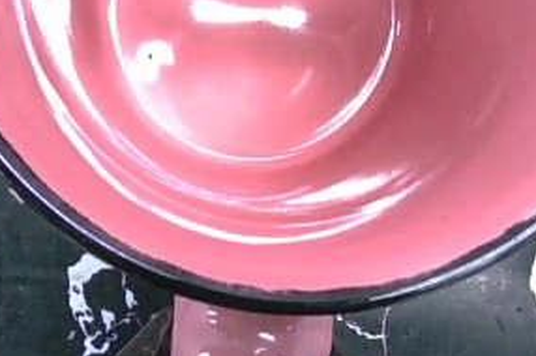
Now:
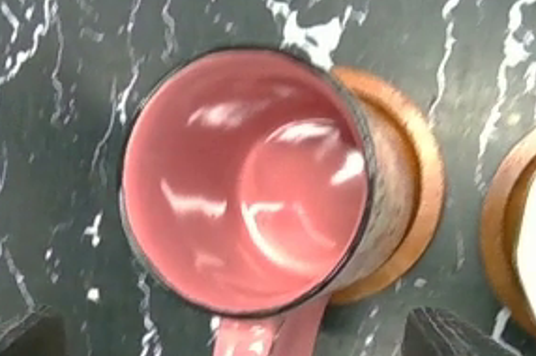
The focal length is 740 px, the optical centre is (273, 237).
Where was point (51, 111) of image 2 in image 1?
out of view
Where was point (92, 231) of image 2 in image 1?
out of view
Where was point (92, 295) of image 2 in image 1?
out of view
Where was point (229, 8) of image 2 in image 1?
out of view
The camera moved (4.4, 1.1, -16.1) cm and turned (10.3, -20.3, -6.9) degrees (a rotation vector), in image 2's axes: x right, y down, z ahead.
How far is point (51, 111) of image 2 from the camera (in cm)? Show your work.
Same point in image 1: out of view, so can't triangulate
Depth by eye ≈ 39.4 cm
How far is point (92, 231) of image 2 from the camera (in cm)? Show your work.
Same point in image 1: out of view, so can't triangulate
Depth by eye ≈ 38.8 cm
